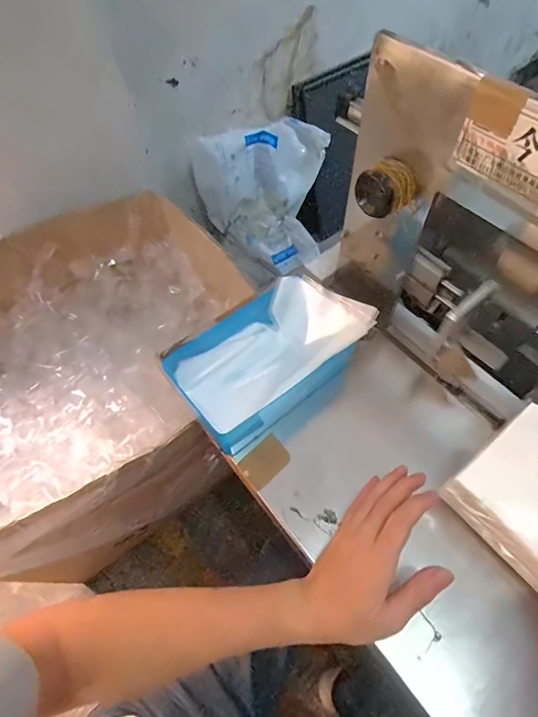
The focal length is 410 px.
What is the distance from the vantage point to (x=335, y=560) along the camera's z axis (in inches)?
14.34

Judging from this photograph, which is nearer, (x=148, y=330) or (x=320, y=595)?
(x=320, y=595)

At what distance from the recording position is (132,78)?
89.8 cm

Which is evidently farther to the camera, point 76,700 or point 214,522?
point 214,522

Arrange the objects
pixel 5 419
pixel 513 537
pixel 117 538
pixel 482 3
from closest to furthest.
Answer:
pixel 513 537 < pixel 117 538 < pixel 5 419 < pixel 482 3

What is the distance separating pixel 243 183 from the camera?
1232mm

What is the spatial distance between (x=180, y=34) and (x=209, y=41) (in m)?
0.111

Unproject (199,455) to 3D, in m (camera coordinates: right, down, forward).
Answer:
(-0.112, 0.157, 0.655)

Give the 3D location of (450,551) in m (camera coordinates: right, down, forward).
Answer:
(0.179, 0.190, 0.399)

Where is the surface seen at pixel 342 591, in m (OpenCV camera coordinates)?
(0.063, 0.200, 0.347)

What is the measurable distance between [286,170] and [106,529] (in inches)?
44.62

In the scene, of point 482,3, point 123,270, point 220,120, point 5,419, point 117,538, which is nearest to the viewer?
point 117,538

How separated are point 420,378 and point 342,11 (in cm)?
134.3

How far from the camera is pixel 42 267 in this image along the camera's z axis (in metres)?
0.787

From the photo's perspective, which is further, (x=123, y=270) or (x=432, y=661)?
(x=123, y=270)

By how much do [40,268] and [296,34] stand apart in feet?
3.335

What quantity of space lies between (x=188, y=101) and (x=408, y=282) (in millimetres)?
929

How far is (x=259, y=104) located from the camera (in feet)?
4.297

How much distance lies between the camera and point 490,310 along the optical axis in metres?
0.570

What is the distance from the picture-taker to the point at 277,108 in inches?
52.24

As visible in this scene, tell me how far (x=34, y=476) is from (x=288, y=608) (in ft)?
1.697

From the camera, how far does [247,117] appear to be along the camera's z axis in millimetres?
1300

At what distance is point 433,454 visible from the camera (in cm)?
54.4
